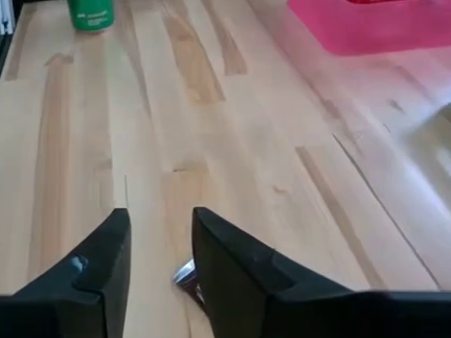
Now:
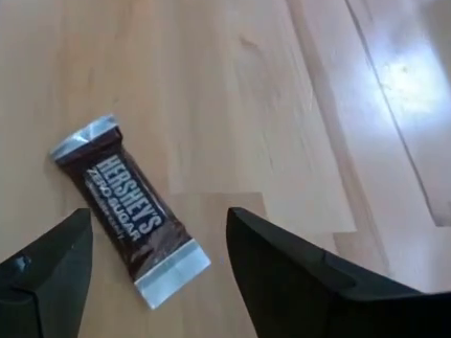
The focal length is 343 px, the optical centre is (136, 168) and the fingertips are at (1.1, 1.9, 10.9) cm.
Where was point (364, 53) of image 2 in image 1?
[369, 190]
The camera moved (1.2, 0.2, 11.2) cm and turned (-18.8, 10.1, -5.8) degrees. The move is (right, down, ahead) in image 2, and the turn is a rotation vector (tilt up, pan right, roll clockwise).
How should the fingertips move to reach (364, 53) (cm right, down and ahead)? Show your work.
Same point in image 1: (369, 190)
Lens distortion: small
Corrected for the turn = (369, 190) rotated by (18.8, -10.1, 5.8) degrees = (295, 98)
Disparity in x = 295 - 364 = -69 px
Pixels from centre = 295 - 136 = 159 px
Depth = (focal length * move right - pixels from centre * move ahead) / disparity = (343 * 1.2 - 159 * 11.2) / (-69) = (411.6 - 1780.8) / (-69) = -1369.2 / (-69) = 19.8 cm
Right of the camera ~ 13.4 cm
Down from the camera ~ -6.7 cm
From the fingertips = (right, down, depth) - fingertips = (13.4, -6.7, 19.8) - (1.1, 1.9, 10.9) = (12.3, -8.6, 8.9) cm
Would the fingertips close on that exact spot? no
